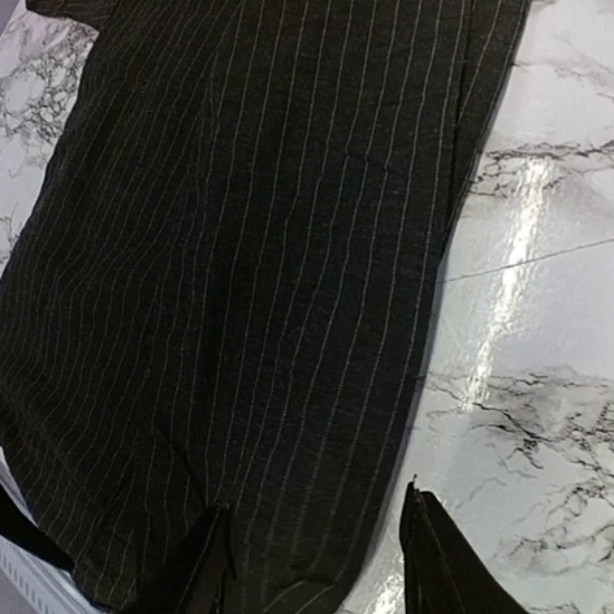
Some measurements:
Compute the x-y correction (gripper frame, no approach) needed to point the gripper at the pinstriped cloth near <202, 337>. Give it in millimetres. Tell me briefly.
Move the gripper 52mm to the left and 30mm down.

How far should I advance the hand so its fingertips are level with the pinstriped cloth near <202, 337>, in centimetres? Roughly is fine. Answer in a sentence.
Ignoring sideways offset, the pinstriped cloth near <202, 337> is ahead of the fingertips along the gripper's axis by 13cm.

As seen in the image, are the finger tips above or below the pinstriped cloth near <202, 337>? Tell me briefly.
In the image, the finger tips are below the pinstriped cloth near <202, 337>.

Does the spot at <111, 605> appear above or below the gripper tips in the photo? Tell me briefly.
In the photo, the spot at <111, 605> is below the gripper tips.

